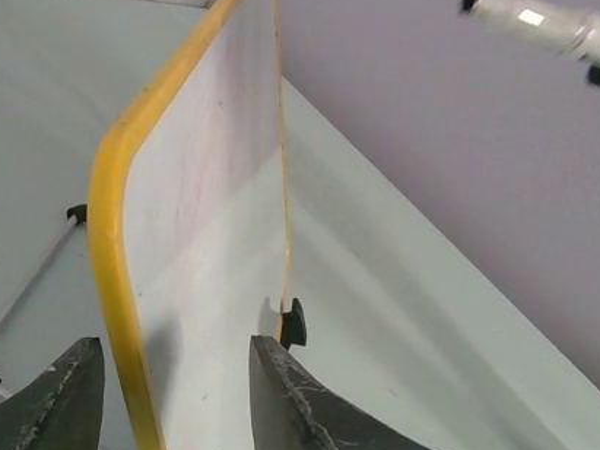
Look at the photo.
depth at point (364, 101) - 86 centimetres.
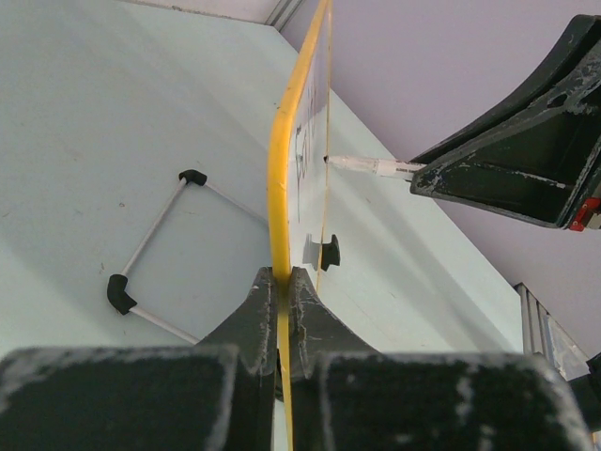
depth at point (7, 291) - 22 centimetres.
